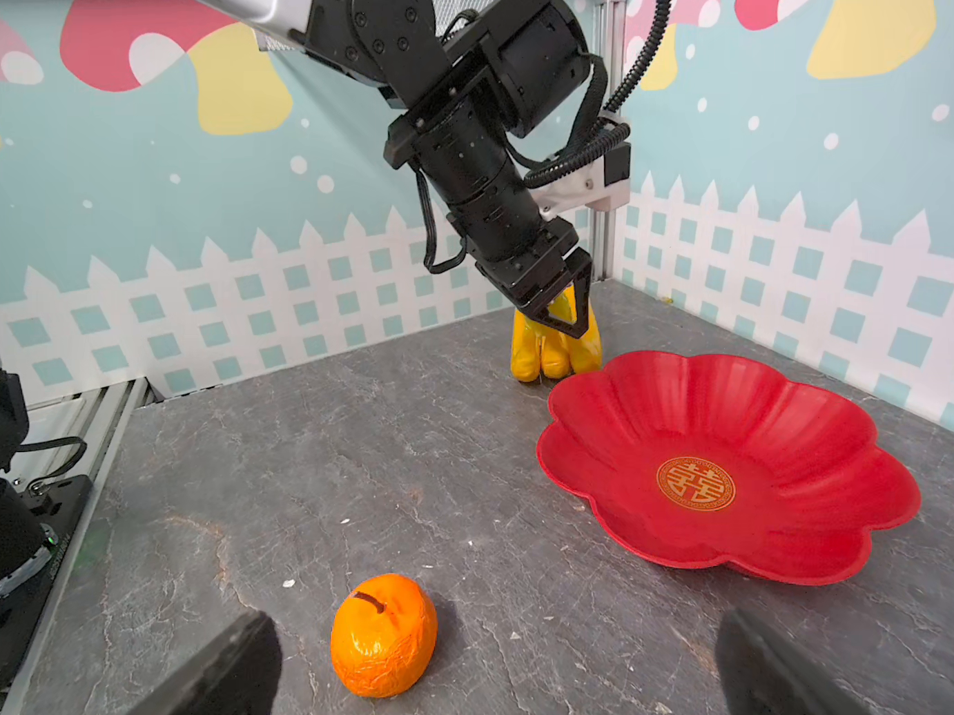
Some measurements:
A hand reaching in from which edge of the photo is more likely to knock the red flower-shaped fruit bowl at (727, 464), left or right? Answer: right
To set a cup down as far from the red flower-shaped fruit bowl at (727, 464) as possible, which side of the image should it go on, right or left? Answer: left
